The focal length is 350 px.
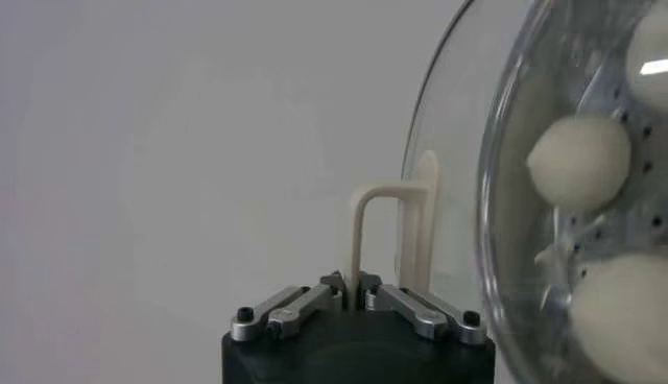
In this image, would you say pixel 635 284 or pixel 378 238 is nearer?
pixel 635 284

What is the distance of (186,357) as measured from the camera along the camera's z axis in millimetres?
525

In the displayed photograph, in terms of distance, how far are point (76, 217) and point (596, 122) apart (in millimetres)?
650

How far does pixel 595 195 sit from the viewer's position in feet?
0.839

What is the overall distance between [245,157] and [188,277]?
200 mm

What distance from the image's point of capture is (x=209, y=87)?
481 millimetres

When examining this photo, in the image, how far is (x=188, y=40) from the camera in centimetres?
47.5

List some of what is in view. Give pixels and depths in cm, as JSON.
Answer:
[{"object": "buns", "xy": [581, 163], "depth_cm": 25.6}]

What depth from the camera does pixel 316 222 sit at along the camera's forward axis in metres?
0.497

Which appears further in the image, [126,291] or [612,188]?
[126,291]

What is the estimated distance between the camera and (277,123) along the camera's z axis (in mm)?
483

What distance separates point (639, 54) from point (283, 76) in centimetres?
38.1

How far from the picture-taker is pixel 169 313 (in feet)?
1.701

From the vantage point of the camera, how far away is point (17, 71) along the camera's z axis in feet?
1.630

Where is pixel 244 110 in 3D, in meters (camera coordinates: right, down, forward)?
(-0.125, -0.123, 0.482)

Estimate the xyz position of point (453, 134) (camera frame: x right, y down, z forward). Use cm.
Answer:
(16.5, -8.8, 47.7)

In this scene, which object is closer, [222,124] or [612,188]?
[612,188]

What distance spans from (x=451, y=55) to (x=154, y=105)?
42.4 centimetres
